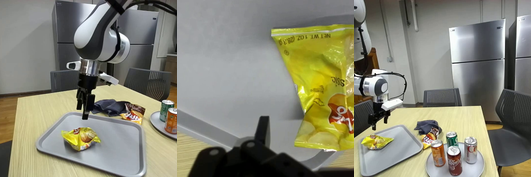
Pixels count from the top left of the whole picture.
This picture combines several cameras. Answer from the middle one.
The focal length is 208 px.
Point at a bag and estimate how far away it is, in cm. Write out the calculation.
Pixel: (321, 65)
Edges: (336, 24), (345, 149)
Size in the image = √((345 − 336)² + (149 − 24)²) = 125 px
True size ≈ 15.0 cm
Distance from the camera = focal length × true size / size in the image = 208 × 15.0 / 125 = 25.0 cm
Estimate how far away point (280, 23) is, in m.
0.229
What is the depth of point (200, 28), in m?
0.227
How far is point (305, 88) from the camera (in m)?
0.260
